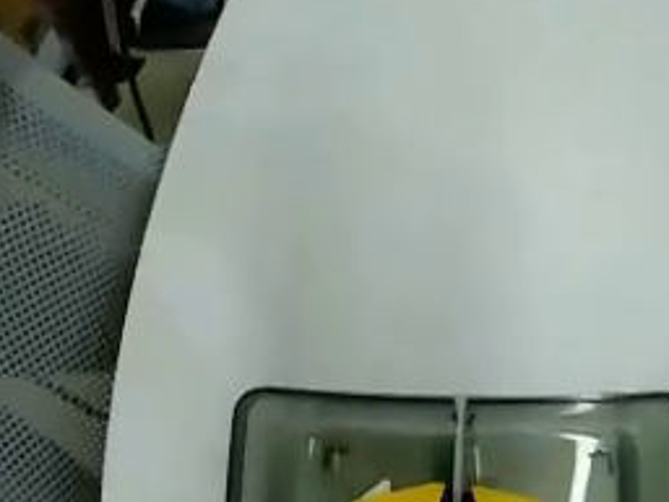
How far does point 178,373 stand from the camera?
198mm

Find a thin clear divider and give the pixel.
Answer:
(456, 435)

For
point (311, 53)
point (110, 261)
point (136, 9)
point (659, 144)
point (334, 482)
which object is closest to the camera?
point (334, 482)

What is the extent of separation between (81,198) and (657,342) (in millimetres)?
230

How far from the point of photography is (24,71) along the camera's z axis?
0.642 ft

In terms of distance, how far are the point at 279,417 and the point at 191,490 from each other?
0.07 metres

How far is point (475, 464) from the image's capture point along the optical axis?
0.15 m

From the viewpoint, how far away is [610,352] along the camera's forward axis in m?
0.16

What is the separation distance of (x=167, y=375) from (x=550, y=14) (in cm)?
22.9

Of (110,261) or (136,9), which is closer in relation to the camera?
(110,261)

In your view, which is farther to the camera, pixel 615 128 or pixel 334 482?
pixel 615 128

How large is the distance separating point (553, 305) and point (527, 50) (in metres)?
0.12

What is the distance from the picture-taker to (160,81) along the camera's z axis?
1.18 m

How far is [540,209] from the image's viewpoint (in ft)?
0.61

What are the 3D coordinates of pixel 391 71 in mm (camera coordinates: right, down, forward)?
(23, -79, 234)

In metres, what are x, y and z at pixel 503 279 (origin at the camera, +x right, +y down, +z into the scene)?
(0.057, 0.010, 0.180)

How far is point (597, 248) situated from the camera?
0.17 m

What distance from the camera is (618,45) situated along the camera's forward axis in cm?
21.1
